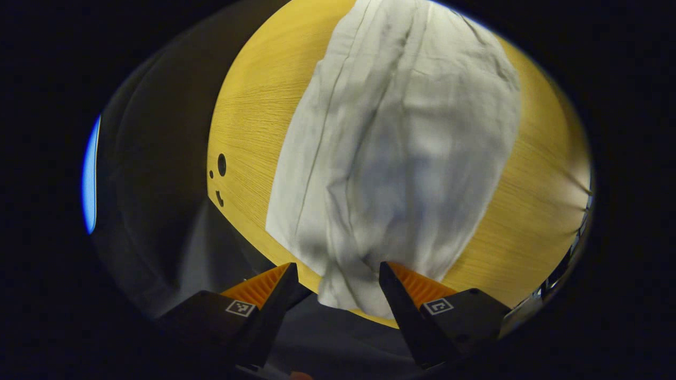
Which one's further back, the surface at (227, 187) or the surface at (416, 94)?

The surface at (227, 187)

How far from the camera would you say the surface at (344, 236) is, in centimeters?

Approx. 16.2 cm

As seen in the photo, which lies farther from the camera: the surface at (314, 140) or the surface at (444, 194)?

The surface at (314, 140)

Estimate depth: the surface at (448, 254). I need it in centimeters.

Approx. 11.3 cm

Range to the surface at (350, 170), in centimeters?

Approx. 15.2 cm

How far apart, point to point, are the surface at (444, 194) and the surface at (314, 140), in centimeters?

Approx. 13.6 cm

